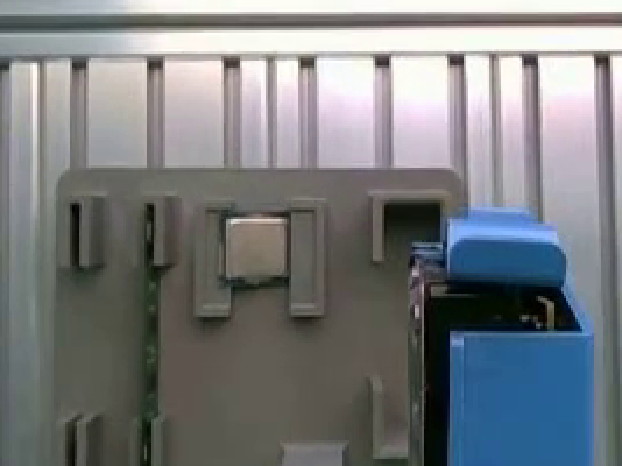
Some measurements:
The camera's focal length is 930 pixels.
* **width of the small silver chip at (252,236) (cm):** 3
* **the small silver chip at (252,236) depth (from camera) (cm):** 46
